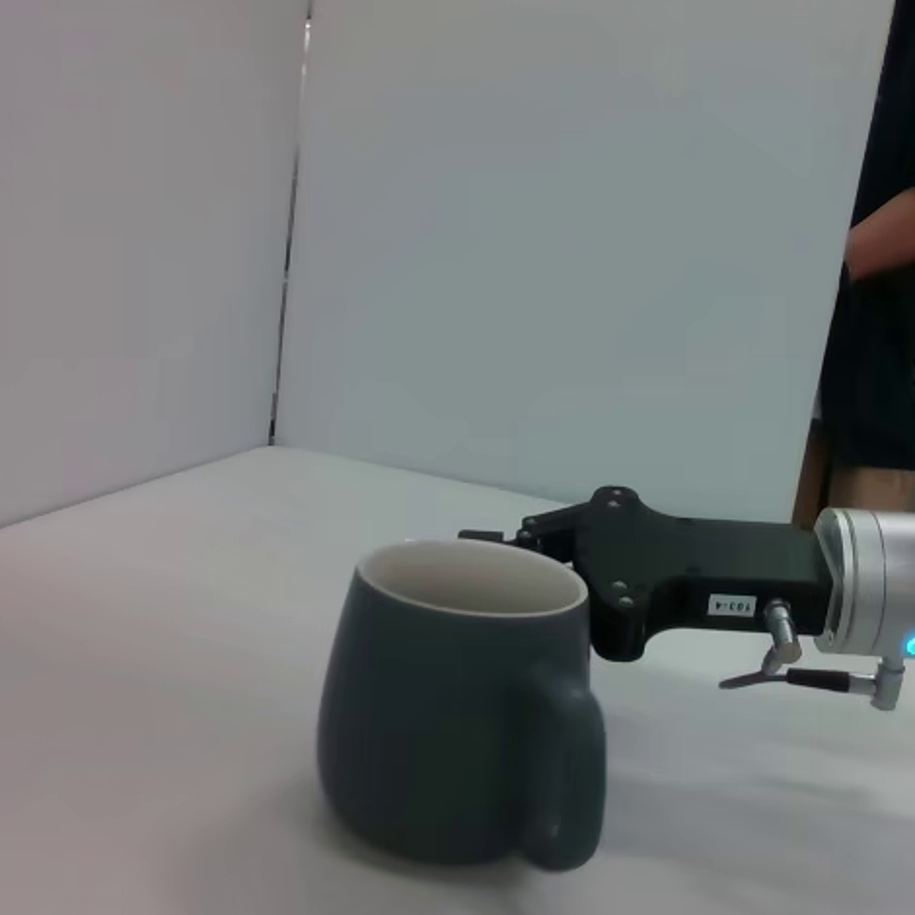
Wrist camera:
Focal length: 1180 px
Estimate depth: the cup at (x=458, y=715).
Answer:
About 37 centimeters
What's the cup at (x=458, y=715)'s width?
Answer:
About 9 centimeters
